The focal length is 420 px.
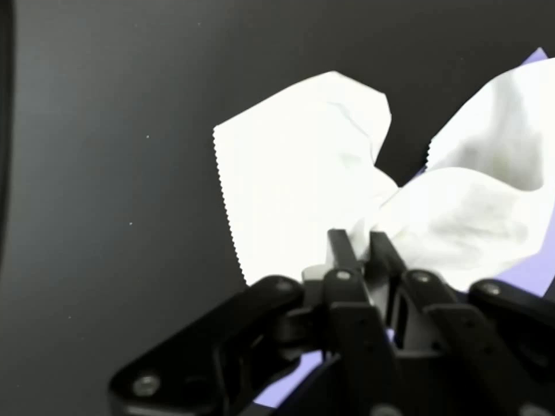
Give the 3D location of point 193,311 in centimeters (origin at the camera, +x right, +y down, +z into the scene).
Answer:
(-5.0, 6.3, 25.6)

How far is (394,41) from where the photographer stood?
0.680ft

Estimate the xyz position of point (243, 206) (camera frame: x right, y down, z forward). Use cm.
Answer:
(-1.8, -0.1, 23.0)

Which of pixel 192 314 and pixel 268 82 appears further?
pixel 192 314

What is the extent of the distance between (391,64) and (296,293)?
0.468ft

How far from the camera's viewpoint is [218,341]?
96 mm

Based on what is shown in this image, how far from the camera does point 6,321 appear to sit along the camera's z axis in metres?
0.255

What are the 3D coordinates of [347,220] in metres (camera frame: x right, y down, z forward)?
(0.030, 0.005, 0.184)

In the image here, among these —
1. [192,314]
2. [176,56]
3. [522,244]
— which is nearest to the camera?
[522,244]

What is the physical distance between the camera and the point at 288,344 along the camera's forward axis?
12.1 centimetres

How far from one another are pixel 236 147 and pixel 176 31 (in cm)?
6.2

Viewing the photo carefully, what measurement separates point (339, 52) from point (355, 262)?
0.117 meters

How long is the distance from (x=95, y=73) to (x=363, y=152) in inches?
5.39

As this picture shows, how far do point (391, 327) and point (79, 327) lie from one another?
202 millimetres

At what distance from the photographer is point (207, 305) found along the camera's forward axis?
25.5cm

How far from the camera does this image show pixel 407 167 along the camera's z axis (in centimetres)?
22.8

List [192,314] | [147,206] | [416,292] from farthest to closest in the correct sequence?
[192,314], [147,206], [416,292]

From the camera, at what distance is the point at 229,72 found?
211 millimetres

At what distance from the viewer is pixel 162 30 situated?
0.204 metres

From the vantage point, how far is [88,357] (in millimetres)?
265

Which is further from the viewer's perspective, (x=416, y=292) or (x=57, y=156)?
(x=57, y=156)

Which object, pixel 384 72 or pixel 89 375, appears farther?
pixel 89 375

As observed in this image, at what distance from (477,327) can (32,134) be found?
22.1 cm
